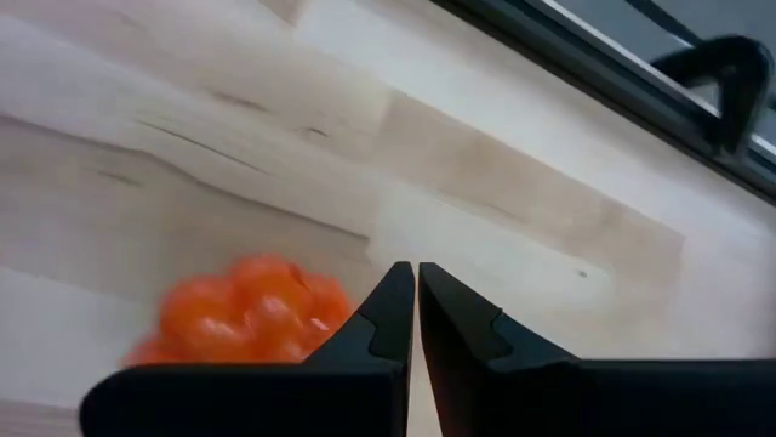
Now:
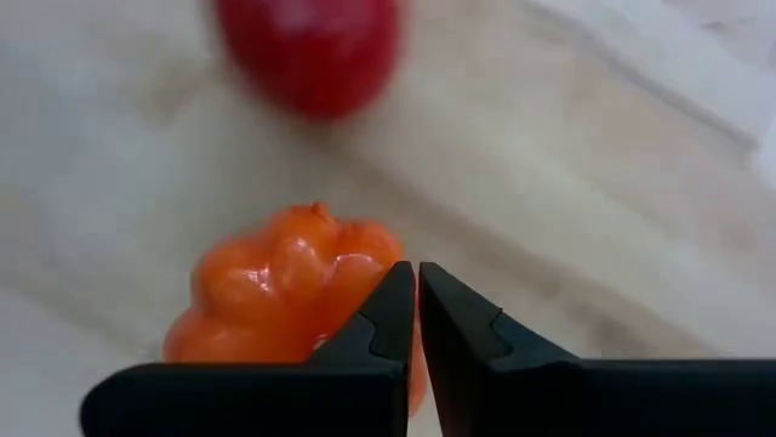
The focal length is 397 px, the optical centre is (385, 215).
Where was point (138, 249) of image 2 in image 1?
out of view
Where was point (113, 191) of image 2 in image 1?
out of view
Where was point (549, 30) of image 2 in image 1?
[135, 172]
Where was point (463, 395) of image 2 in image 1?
on the gripper
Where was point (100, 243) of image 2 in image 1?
out of view
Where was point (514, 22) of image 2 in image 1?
[88, 171]
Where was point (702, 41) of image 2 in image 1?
[307, 151]
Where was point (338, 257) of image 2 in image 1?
out of view
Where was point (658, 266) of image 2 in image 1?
hidden
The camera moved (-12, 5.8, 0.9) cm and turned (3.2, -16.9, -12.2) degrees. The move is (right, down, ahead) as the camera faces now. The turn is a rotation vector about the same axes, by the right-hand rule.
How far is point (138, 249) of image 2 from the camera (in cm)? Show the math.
In image 1: out of view, so can't triangulate
Estimated depth ~ 16.0 cm
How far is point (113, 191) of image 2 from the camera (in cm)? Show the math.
In image 1: out of view, so can't triangulate
Estimated depth ~ 16.1 cm
